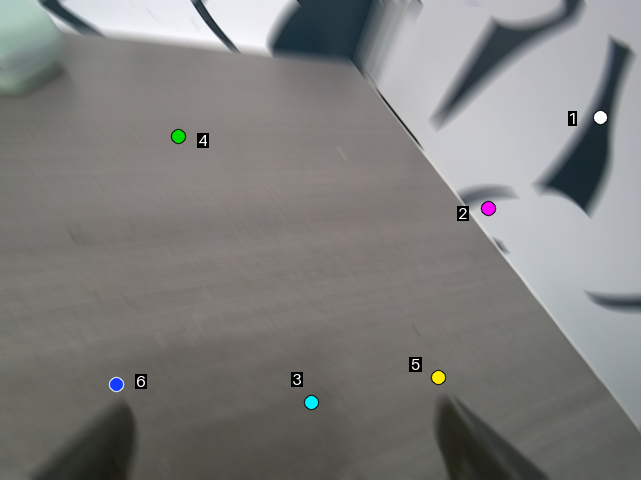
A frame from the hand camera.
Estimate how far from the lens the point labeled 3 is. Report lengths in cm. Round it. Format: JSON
{"value_cm": 16}
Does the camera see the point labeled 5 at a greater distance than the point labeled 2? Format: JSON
{"value": false}
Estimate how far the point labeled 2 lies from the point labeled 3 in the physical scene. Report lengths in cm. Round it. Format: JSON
{"value_cm": 29}
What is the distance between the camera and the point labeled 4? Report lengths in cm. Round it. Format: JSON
{"value_cm": 24}
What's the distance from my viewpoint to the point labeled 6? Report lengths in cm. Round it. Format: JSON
{"value_cm": 13}
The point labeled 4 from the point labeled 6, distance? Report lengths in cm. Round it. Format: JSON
{"value_cm": 18}
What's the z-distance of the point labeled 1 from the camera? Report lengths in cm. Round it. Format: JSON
{"value_cm": 26}
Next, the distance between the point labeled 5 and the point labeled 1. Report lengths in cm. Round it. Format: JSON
{"value_cm": 23}
